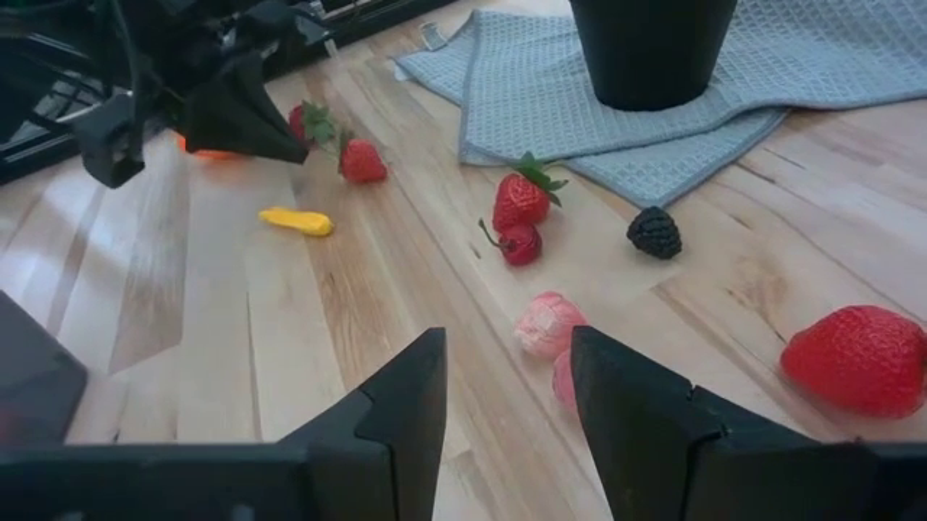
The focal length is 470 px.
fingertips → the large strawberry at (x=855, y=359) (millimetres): 133
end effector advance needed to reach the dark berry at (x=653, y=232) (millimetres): 128
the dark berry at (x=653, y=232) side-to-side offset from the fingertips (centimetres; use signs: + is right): 8
